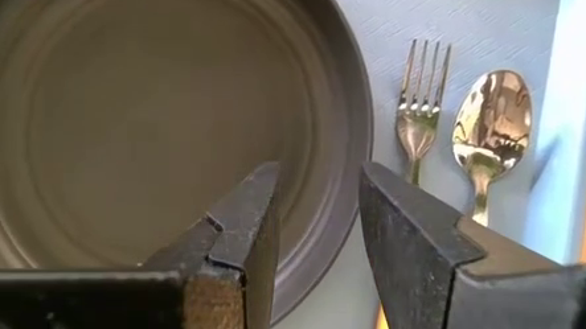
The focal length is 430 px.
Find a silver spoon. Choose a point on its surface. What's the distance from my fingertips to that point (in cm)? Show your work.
Where the fingertips would meet: pixel (324, 178), depth: about 10.9 cm
Silver spoon: pixel (491, 131), depth: about 23.8 cm
Forward = object depth - fingertip depth = 23.8 - 10.9 = 12.9 cm
Right of the fingertips: about 10.6 cm
Down from the fingertips: about -0.4 cm
Total distance = sqrt(forward^2 + right^2 + down^2) = sqrt(12.9^2 + 10.6^2 + (-0.4)^2) = 16.7 cm
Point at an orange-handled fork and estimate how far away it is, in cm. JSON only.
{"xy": [421, 105], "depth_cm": 25.6}
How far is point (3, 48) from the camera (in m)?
0.27
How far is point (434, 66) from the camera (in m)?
0.26
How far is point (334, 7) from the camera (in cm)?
23.2
